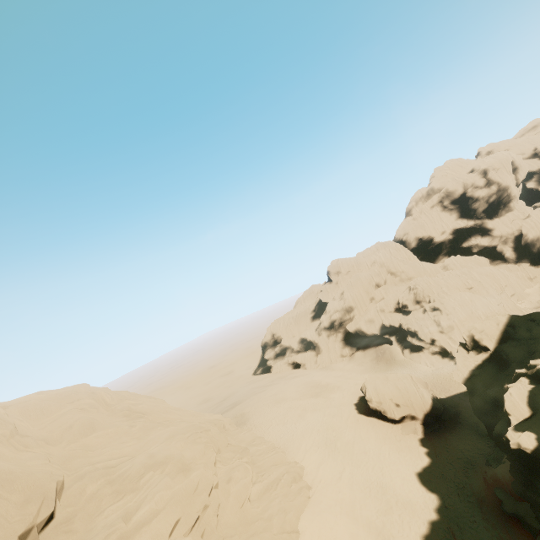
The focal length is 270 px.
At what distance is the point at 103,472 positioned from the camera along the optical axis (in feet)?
55.5

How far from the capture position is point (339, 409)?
4247 centimetres

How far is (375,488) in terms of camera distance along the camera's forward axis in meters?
27.1

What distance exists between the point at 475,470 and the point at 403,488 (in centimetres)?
707

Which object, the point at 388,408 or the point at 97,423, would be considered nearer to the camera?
the point at 97,423

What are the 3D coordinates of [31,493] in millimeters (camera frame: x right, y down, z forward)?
(-11608, 10868, 13148)

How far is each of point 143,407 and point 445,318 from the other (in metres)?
53.4

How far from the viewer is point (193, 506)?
16219 millimetres

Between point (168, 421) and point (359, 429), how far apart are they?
971 inches

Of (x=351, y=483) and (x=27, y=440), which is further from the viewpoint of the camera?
(x=351, y=483)

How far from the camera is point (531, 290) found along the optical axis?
7075 cm

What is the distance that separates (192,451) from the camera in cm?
2078

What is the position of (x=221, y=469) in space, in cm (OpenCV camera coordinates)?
(-401, 1648, 2230)

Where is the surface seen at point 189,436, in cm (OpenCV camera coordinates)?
(-684, 1415, 2292)

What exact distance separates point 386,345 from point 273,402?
30575 mm

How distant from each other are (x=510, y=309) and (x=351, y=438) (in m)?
51.1

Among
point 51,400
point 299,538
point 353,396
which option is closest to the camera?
point 299,538

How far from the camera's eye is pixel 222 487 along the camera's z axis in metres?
20.4

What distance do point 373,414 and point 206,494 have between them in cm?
3028

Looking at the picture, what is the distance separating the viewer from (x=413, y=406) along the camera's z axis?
118 feet

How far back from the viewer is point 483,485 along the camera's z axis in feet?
78.1

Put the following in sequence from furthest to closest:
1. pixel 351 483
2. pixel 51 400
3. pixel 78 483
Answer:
1. pixel 351 483
2. pixel 51 400
3. pixel 78 483
